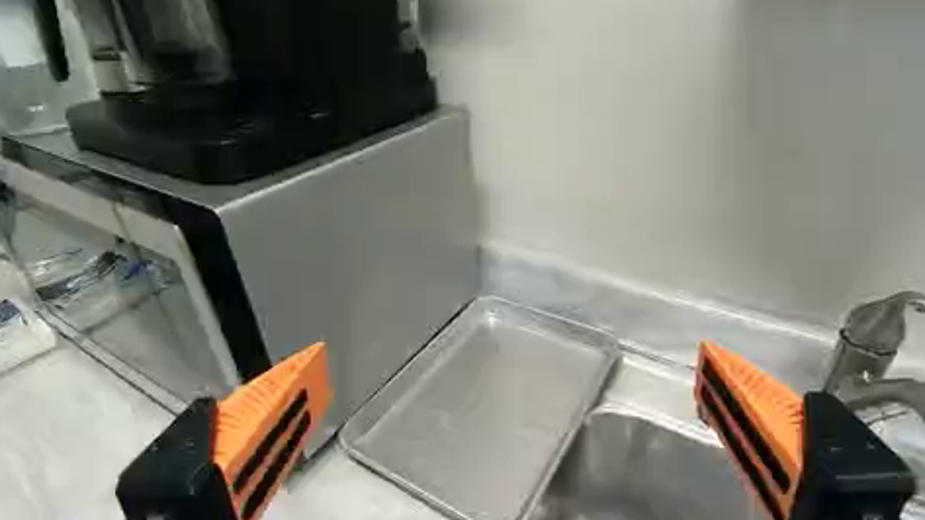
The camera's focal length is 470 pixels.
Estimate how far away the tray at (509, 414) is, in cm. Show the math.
Real size ≈ 22.7 cm
Endpoints: (413, 358), (565, 447)
Size in the image = √((565 - 413)² + (447 - 358)²) = 176 px
Depth = focal length · real size / size in the image = 470 · 22.7 / 176 = 60.6 cm
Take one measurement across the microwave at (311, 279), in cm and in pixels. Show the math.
Real size ≈ 61.5 cm
Endpoints: (30, 291), (477, 273)
Size in the image = √((477 - 30)² + (291 - 273)²) = 447 px
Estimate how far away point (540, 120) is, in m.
0.628
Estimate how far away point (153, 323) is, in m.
0.436
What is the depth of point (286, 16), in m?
0.405
